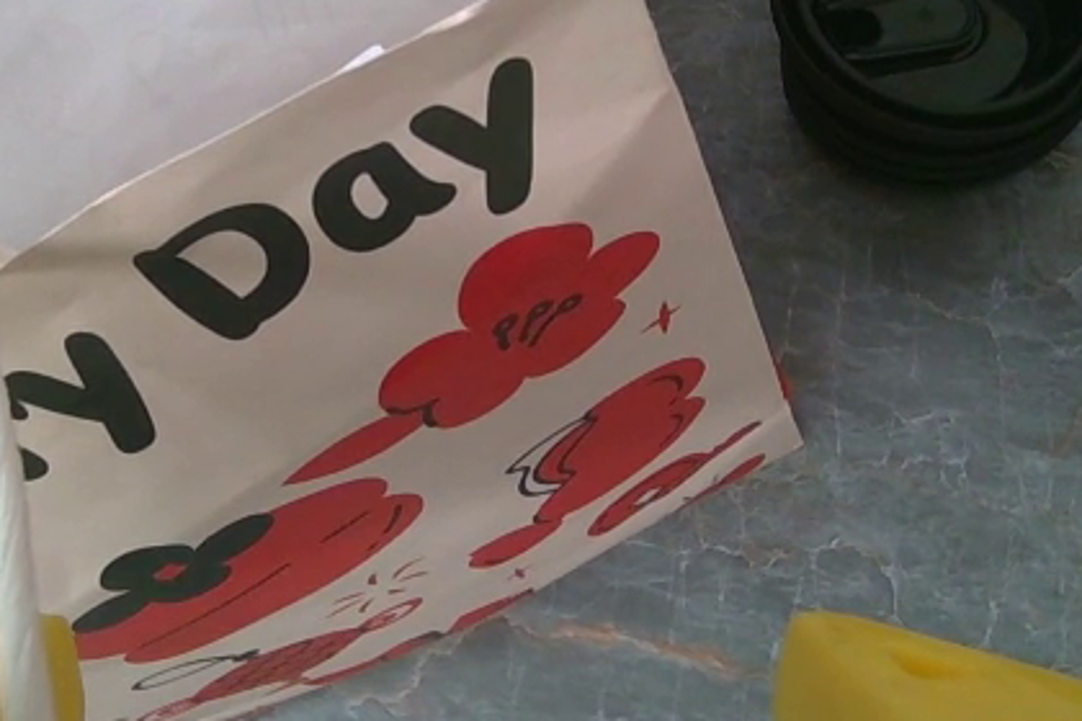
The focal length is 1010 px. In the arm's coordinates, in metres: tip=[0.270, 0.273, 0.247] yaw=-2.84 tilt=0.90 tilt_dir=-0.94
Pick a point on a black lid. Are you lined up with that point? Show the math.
Black lid: pixel (954, 3)
Going straight down, the gripper lands at: (724, 670)
Gap right in the picture ~ 0.088 m
Gap up in the picture ~ 0.175 m
Picture right, in the arm's axes = (cos(yaw), sin(yaw)) = (cos(-2.84), sin(-2.84)) = (-0.955, -0.297)
Picture up, in the arm's axes = (-sin(yaw), cos(yaw)) = (0.297, -0.955)
Move = gap right * picture right + gap up * picture up = 0.088 * (-0.955, -0.297) + 0.175 * (0.297, -0.955) = (-0.032, -0.193) m
New position = tip + move = (0.270, 0.273) + (-0.032, -0.193) = (0.238, 0.080) m
Length of the move = sqrt((-0.032)**2 + (-0.193)**2) = 0.196 m
Lined up (within 0.02 m)? 0.196 >= 0.02, so no
